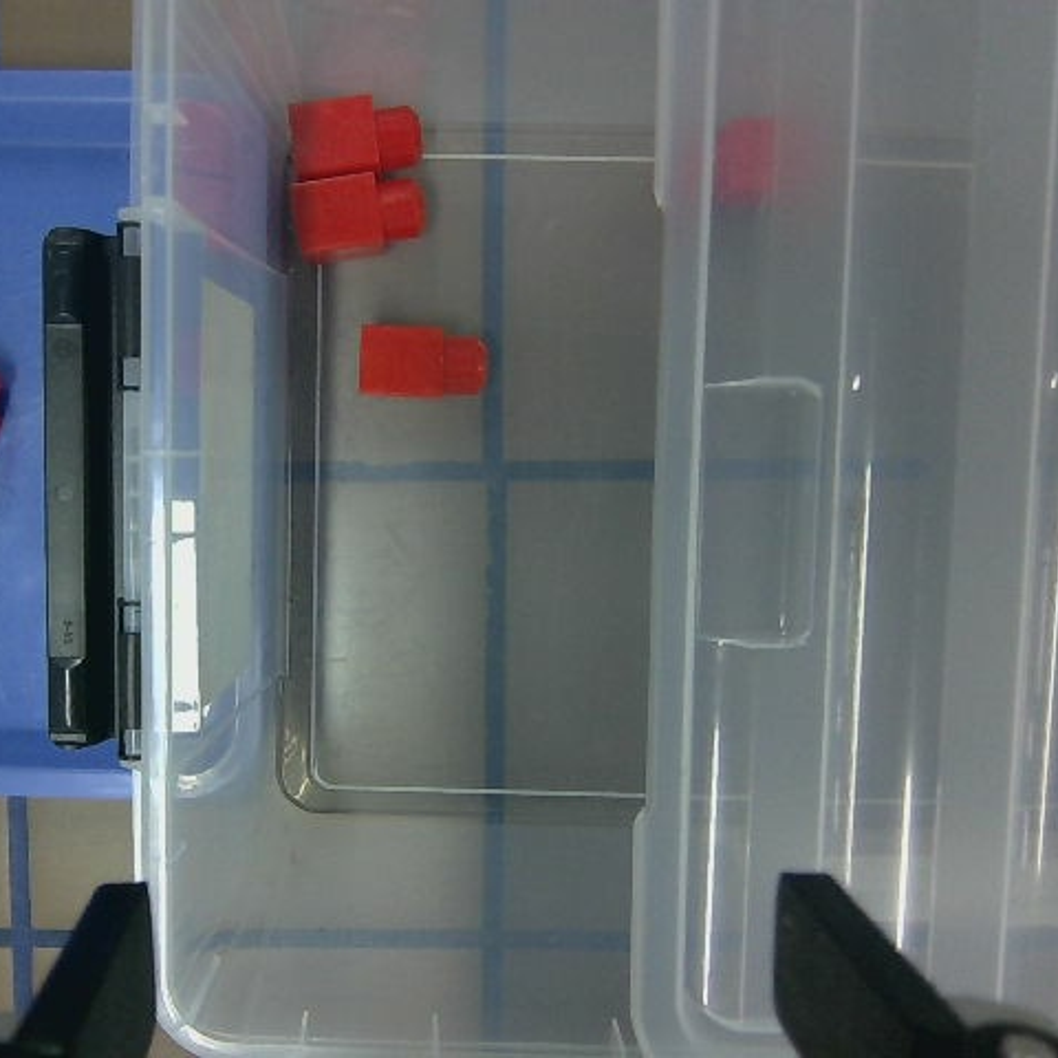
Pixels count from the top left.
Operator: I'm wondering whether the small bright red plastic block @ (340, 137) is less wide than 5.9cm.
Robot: Yes
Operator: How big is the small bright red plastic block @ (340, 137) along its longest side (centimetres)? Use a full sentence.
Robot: Judging from the image, the small bright red plastic block @ (340, 137) is about 5.7cm long.
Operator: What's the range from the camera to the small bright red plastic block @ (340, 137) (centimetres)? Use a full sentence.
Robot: The range from the camera to the small bright red plastic block @ (340, 137) is 44.2cm.
